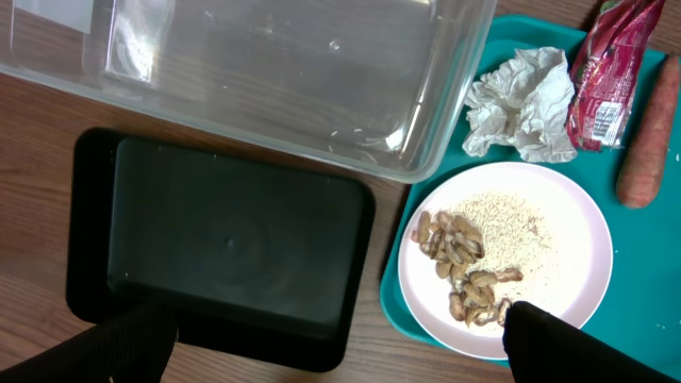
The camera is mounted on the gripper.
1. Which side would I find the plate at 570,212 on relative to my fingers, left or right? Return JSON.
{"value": "right"}
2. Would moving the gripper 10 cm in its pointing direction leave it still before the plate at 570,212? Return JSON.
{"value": true}
